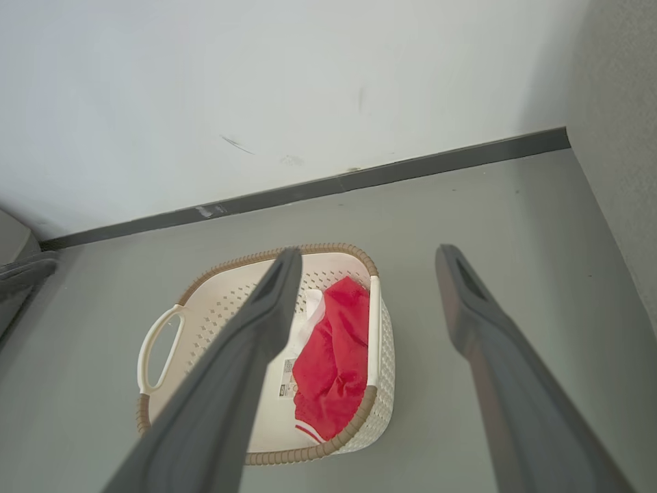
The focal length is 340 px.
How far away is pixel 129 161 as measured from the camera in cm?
71.4

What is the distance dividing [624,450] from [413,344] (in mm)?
242

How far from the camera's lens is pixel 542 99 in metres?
0.467

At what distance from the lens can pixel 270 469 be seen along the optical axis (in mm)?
441

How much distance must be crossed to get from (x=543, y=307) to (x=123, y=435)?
0.673m

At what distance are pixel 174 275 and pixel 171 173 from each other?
0.219 meters

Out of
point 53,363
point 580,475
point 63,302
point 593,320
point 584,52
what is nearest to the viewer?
point 580,475

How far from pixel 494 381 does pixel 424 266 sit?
1.533ft

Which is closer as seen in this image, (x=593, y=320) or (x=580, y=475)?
(x=580, y=475)

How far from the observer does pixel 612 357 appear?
1.151ft

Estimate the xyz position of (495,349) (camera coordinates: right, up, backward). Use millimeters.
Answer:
(36, -22, -70)

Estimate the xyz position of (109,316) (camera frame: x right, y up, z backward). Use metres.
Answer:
(-0.485, -0.155, -0.769)

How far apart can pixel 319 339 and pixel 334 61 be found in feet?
1.257

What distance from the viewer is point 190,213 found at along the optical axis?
827 mm

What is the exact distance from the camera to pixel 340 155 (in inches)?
24.31

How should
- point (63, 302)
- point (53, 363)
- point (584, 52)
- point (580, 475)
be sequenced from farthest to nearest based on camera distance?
1. point (63, 302)
2. point (53, 363)
3. point (584, 52)
4. point (580, 475)

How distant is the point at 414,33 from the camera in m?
0.426

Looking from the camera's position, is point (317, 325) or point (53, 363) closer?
point (317, 325)

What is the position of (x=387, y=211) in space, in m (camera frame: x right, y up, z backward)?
(0.108, 0.065, -0.614)

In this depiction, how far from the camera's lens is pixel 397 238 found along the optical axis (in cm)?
56.9

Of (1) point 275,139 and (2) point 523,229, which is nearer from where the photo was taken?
(2) point 523,229

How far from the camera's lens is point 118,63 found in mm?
531

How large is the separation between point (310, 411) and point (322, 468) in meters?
0.089
